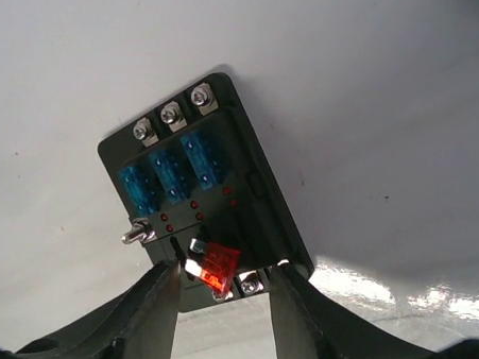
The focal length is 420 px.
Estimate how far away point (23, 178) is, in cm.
21.7
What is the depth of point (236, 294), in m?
0.17
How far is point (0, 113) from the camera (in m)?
0.21
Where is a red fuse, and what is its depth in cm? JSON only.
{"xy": [221, 260], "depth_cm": 15.4}
